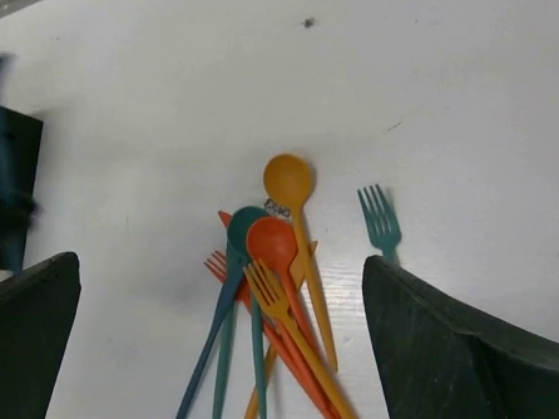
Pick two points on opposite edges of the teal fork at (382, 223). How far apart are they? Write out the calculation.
Actual span ≈ 2.2 cm
Edges: (368, 228), (397, 220)
Span in pixels = √((397 − 368)² + (228 − 220)²) = 30 px
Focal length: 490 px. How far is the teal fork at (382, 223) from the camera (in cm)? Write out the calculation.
Depth = focal length × actual span / span in pixels = 490 × 2.2 / 30 = 35.9 cm
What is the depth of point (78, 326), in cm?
52.0
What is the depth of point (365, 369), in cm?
36.1
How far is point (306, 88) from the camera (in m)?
0.429
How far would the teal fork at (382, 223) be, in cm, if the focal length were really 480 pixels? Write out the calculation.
Depth = focal length × actual span / span in pixels = 480 × 2.2 / 30 = 35.2 cm
